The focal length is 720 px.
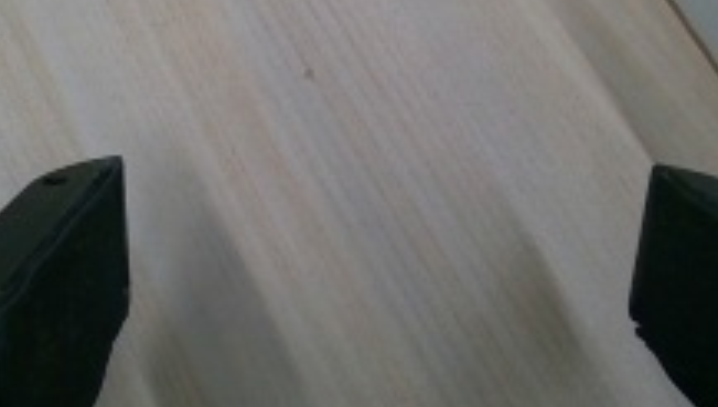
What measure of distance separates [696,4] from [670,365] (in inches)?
2.74

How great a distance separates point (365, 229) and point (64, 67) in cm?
5.9

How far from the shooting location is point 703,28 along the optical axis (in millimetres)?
130

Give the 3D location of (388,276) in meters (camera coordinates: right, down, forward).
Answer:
(0.005, 0.012, 0.119)

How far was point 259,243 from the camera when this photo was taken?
118 mm

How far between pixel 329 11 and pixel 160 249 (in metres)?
0.052

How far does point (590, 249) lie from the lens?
0.123 metres

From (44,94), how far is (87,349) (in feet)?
0.196

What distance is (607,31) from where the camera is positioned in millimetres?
133

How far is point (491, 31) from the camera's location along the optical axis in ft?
0.429

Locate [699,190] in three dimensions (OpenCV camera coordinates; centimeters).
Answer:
(3.9, -0.2, 8.5)

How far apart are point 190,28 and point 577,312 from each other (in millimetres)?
82

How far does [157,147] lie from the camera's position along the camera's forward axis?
0.392 ft

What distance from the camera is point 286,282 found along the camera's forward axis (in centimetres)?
11.7

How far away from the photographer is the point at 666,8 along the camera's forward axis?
0.444ft

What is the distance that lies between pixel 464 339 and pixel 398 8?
5.9cm

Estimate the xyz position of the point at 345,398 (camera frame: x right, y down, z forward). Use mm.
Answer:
(-2, 30, 114)

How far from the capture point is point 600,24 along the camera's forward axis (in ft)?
0.437
